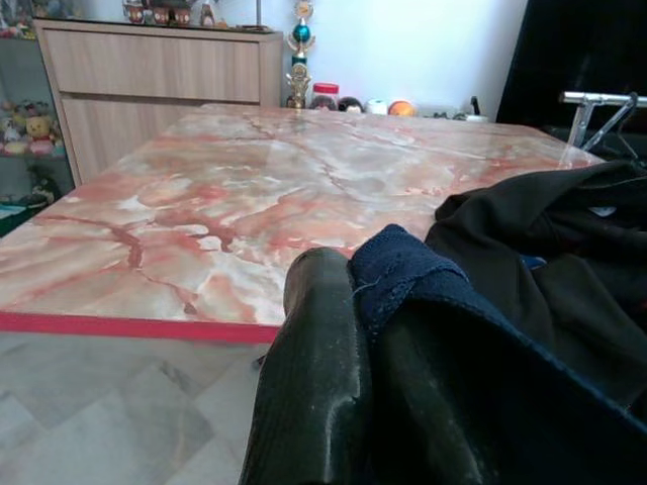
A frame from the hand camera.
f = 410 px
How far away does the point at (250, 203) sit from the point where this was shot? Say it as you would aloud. forty-six centimetres
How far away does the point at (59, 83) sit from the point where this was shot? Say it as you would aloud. one hundred four centimetres
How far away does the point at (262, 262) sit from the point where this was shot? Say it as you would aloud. thirty-five centimetres
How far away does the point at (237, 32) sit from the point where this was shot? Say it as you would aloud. ninety-nine centimetres
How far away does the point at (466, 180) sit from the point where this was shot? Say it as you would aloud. sixty centimetres
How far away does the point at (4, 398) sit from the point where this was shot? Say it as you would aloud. one hundred three centimetres
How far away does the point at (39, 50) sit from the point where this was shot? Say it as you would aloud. one hundred one centimetres
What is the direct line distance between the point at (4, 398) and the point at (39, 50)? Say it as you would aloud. eighty-eight centimetres
